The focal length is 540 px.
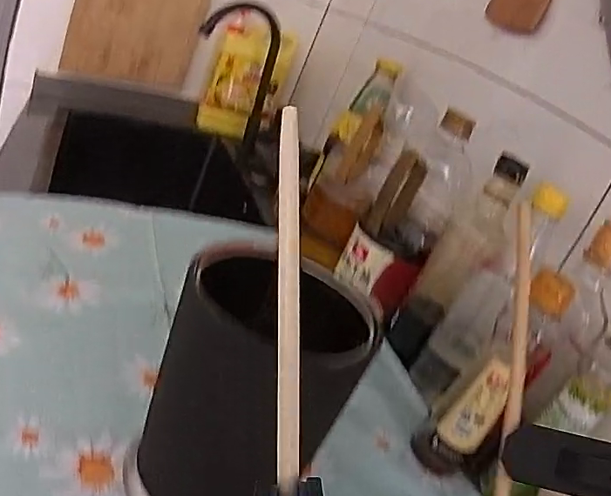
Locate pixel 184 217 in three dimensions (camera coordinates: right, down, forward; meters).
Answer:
(-0.153, -0.041, 0.679)

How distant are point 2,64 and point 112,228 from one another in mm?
611

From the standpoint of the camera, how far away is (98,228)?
58.3cm

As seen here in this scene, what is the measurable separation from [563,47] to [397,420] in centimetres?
43.1

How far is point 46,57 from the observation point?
939 mm

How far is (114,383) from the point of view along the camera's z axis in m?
0.390

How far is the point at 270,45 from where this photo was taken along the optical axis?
923 mm

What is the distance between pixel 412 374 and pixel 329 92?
0.628m

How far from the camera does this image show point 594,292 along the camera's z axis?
39.3 centimetres

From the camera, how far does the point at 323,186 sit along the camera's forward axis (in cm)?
67.7

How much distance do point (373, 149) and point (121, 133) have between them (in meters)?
0.555

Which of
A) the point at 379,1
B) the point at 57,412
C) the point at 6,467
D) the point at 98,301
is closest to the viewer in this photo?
the point at 6,467

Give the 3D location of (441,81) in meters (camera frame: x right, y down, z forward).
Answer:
(0.181, -0.231, 0.692)

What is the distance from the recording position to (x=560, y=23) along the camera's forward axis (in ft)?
1.684

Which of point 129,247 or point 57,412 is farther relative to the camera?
point 129,247

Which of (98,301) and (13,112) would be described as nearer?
(98,301)

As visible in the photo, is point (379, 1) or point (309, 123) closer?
point (379, 1)

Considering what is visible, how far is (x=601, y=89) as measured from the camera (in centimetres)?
45.8

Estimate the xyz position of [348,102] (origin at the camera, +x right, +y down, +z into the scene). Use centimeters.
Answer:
(7.4, -25.8, 92.0)

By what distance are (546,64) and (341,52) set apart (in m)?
0.513

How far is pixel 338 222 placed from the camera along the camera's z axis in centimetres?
66.9

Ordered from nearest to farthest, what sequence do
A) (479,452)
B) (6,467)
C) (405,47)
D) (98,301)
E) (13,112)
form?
1. (6,467)
2. (479,452)
3. (98,301)
4. (405,47)
5. (13,112)

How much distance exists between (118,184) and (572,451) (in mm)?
1012
